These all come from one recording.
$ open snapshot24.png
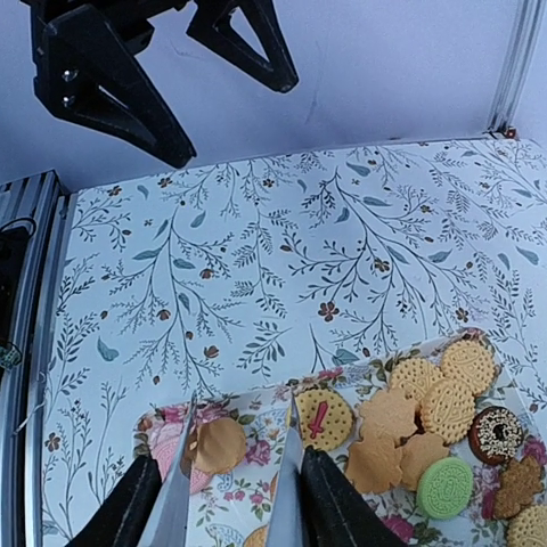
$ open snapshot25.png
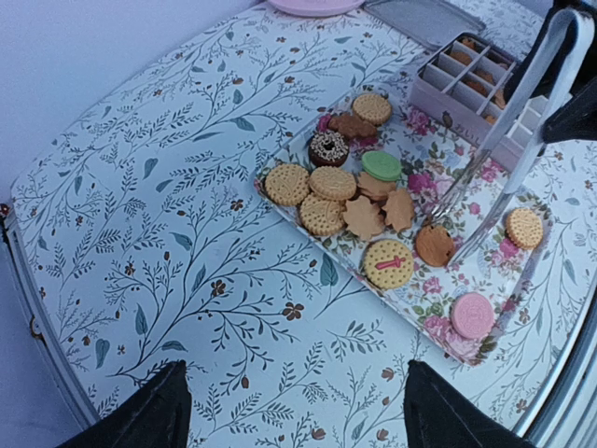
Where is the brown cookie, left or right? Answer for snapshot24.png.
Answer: right
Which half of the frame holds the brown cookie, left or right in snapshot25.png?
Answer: right
